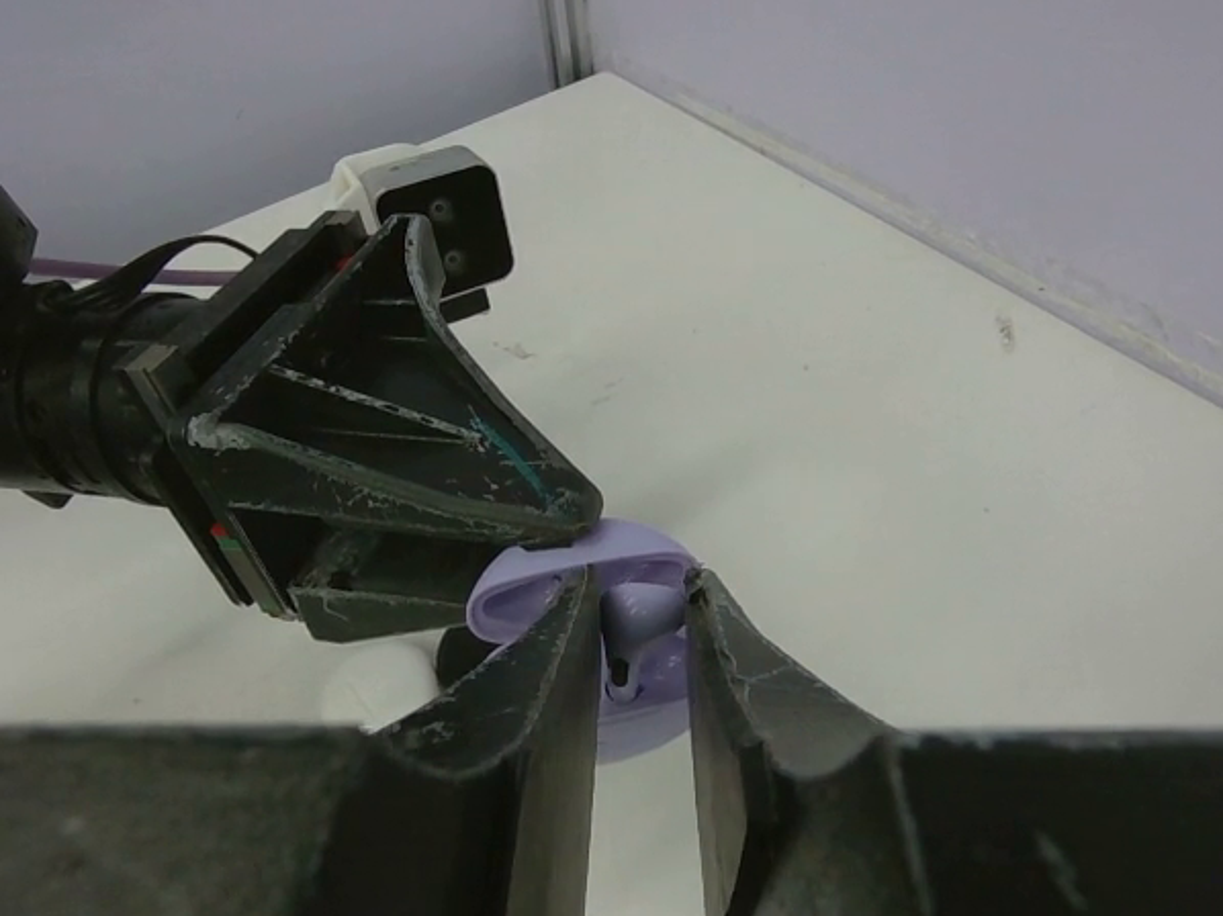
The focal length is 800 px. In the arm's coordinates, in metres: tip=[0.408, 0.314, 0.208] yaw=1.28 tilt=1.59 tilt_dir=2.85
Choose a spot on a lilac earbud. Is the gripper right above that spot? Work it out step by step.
Lilac earbud: at (643, 567)
Going straight down, the gripper lands at: (657, 869)
Gap right in the picture ≈ 0.000 m
Gap up in the picture ≈ 0.007 m
Picture right, in the arm's axes = (cos(yaw), sin(yaw)) = (cos(1.28), sin(1.28)) = (0.287, 0.958)
Picture up, in the arm's axes = (-sin(yaw), cos(yaw)) = (-0.958, 0.287)
Move = gap right × picture right + gap up × picture up = 0.000 × (0.287, 0.958) + 0.007 × (-0.958, 0.287) = (-0.007, 0.002) m
Target = tip + move = (0.408, 0.314) + (-0.007, 0.002) = (0.401, 0.316) m
Length of the move = √((-0.007)² + 0.002²) = 0.007 m
Lined up (within 0.02 m)? 0.007 < 0.02, so yes
